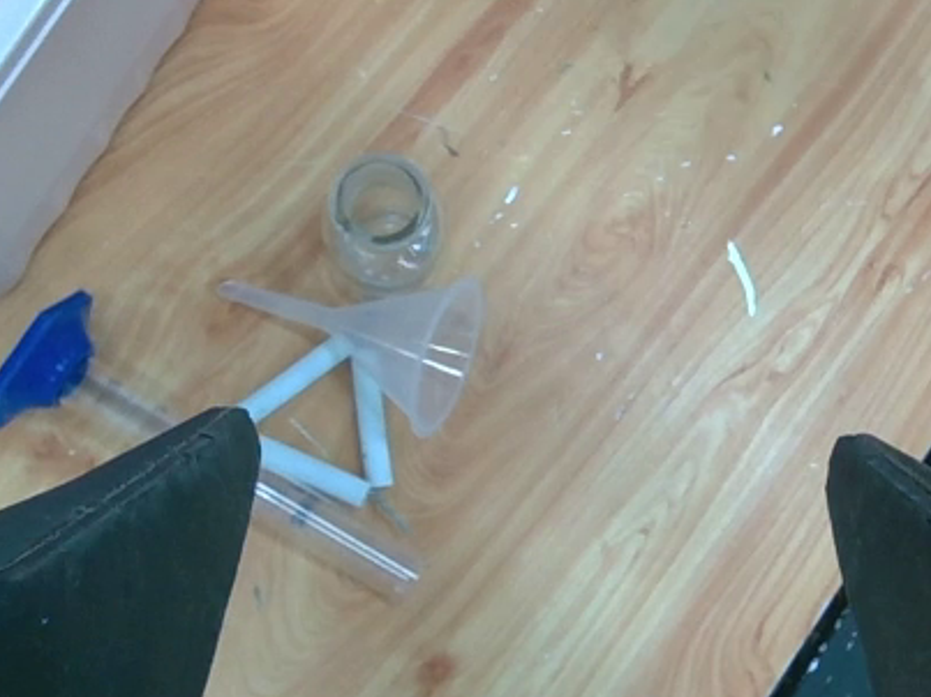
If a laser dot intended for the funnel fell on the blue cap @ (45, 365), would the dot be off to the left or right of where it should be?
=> left
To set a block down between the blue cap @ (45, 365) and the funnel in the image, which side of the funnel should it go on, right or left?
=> left
